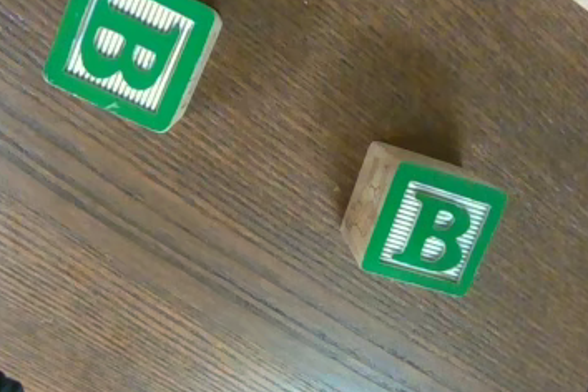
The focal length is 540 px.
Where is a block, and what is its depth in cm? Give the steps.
Location: (138, 32)
Opposite edges: (66, 14), (200, 76)
Size in pixels = √((200 − 66)² + (76 − 14)²) = 148 px
Physical size ≈ 3.1 cm
Depth = focal length × physical size / size in pixels = 540 × 3.1 / 148 = 11.3 cm
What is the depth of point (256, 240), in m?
0.165
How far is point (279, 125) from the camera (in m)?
0.155
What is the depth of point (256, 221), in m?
0.163
